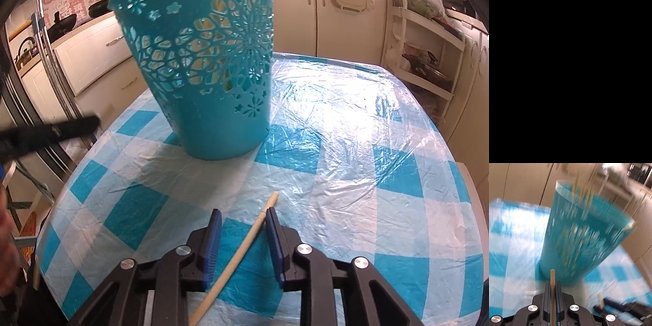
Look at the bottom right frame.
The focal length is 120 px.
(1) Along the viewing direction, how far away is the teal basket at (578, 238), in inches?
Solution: 5.6 inches
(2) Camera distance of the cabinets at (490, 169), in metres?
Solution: 0.692 metres
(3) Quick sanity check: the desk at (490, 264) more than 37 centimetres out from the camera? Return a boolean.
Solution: false
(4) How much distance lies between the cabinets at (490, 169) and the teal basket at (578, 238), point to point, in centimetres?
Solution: 109.7 centimetres
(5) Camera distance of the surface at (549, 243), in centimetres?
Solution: 17.8 centimetres
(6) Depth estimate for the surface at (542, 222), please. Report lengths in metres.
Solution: 0.345 metres
